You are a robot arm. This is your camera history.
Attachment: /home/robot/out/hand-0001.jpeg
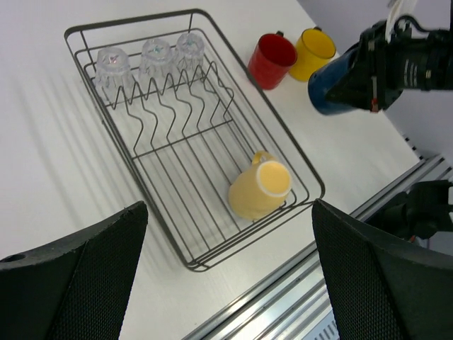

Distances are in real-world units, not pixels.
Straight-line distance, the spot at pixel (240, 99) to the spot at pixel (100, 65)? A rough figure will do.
Best guess: 280 millimetres.

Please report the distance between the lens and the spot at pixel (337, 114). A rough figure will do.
I'd say 453 millimetres.

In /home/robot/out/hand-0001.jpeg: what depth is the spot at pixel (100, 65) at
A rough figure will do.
420 millimetres or so.

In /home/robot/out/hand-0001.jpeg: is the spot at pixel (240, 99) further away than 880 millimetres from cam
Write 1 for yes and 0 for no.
0

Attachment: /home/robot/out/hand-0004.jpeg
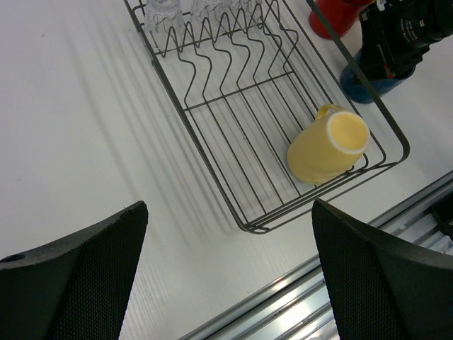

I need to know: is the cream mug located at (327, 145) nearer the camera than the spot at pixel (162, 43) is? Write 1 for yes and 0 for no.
1

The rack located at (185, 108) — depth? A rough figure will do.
The rack located at (185, 108) sits about 437 millimetres away.

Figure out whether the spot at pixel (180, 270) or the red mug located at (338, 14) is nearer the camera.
It's the spot at pixel (180, 270).

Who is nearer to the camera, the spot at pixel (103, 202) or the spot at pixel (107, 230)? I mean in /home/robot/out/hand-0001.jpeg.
Should be the spot at pixel (107, 230).

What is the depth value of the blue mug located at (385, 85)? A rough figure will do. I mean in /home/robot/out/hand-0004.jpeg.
456 millimetres, roughly.

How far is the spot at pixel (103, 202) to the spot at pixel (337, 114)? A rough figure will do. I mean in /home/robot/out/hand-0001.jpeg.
Around 402 millimetres.

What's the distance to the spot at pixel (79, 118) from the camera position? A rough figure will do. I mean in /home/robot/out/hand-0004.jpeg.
403 millimetres.

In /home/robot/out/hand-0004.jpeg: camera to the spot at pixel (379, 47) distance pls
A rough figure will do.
392 millimetres, roughly.

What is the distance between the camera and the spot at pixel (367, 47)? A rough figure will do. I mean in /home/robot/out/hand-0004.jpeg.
Around 410 millimetres.

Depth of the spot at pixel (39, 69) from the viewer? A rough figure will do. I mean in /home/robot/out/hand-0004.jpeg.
Depth: 415 millimetres.

